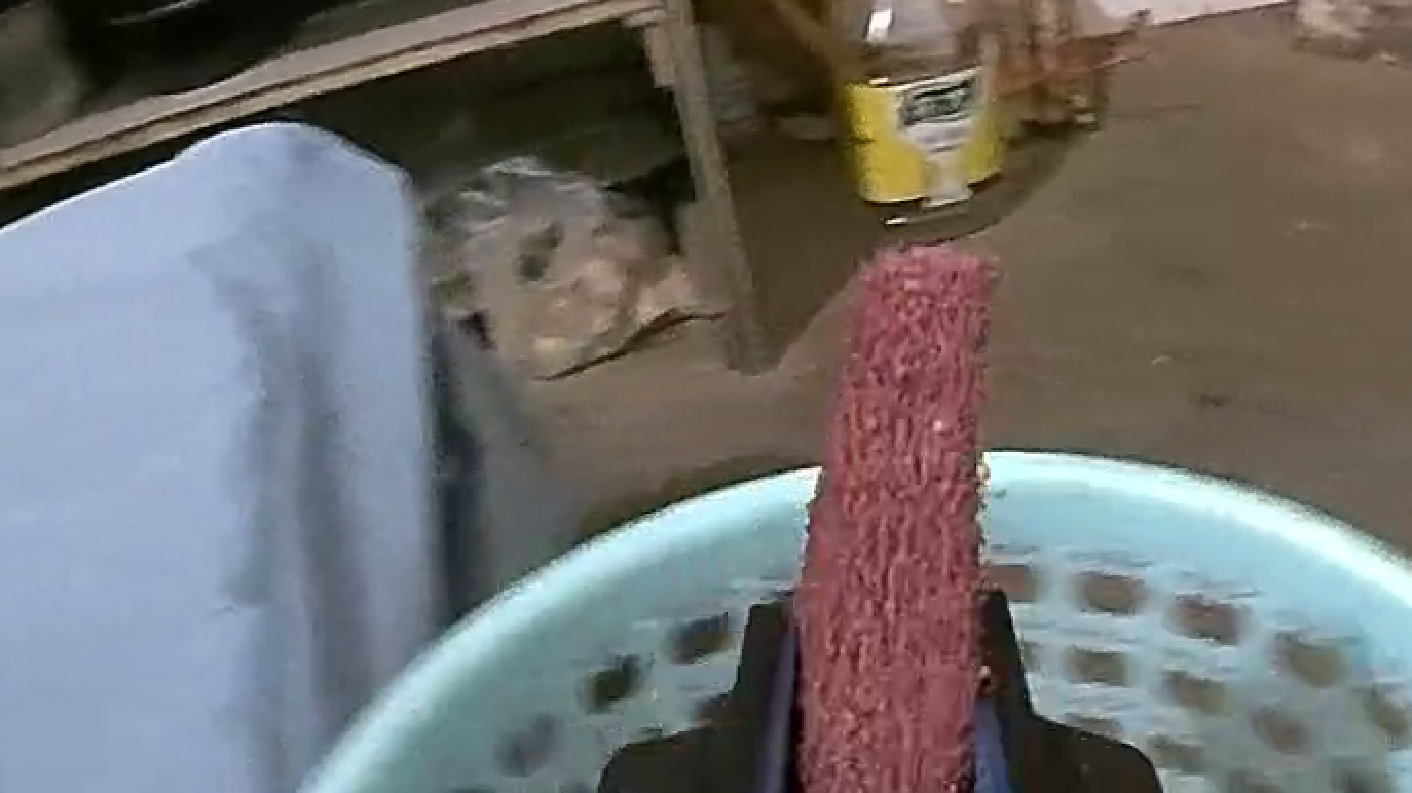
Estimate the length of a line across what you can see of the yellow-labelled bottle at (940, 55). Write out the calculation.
Physical span ≈ 13.5 cm
Edge pixels: (858, 65), (995, 49)
Span in the image = √((995 - 858)² + (65 - 49)²) = 138 px
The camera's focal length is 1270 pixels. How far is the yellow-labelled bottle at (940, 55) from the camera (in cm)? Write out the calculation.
Depth = focal length × physical span / span in the image = 1270 × 13.5 / 138 = 124.2 cm
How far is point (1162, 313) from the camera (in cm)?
113.7
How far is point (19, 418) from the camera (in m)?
0.363
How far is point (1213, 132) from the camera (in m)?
1.376
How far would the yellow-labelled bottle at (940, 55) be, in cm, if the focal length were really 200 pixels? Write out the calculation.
Depth = focal length × physical span / span in the image = 200 × 13.5 / 138 = 19.6 cm
